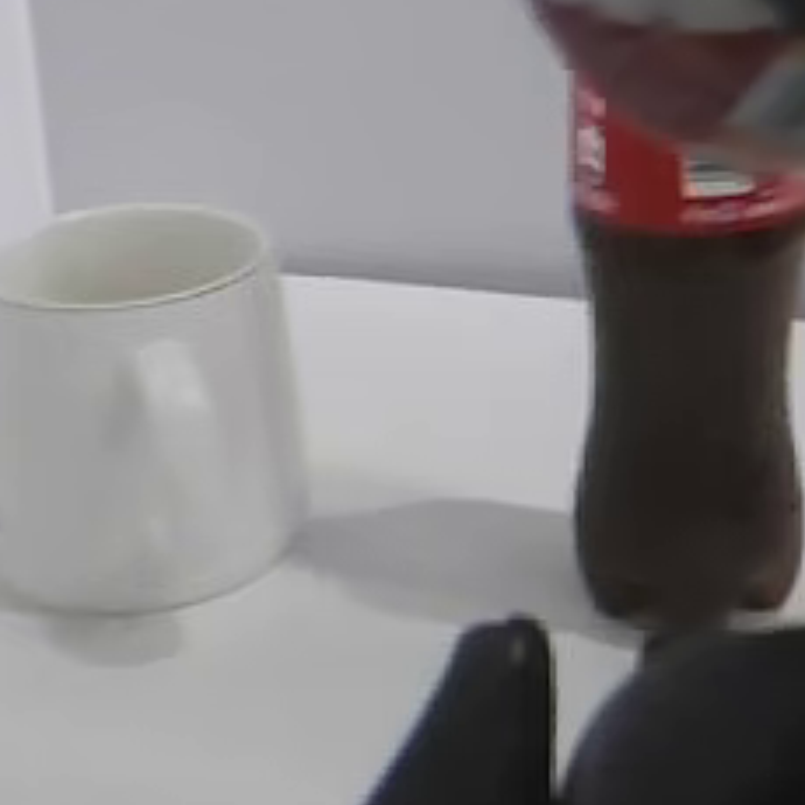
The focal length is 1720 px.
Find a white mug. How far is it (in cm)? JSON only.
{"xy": [141, 481], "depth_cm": 44.8}
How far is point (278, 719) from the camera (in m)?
0.41
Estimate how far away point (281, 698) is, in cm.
42.4
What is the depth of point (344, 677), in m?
0.43
